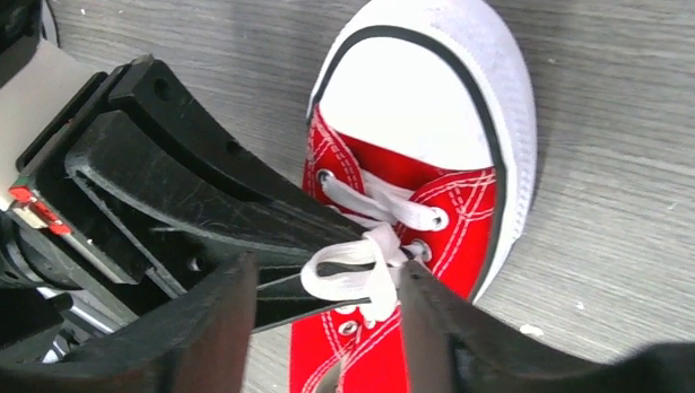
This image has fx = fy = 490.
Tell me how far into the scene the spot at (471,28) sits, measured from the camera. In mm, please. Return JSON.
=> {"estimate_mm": 150}
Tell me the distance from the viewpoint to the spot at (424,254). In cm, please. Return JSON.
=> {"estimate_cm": 18.1}
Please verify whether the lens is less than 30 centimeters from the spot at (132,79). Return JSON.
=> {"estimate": true}
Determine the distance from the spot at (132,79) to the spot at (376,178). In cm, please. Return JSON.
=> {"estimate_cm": 8.9}
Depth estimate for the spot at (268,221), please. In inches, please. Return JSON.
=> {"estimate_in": 6.4}
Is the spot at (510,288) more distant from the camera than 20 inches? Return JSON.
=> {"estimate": false}
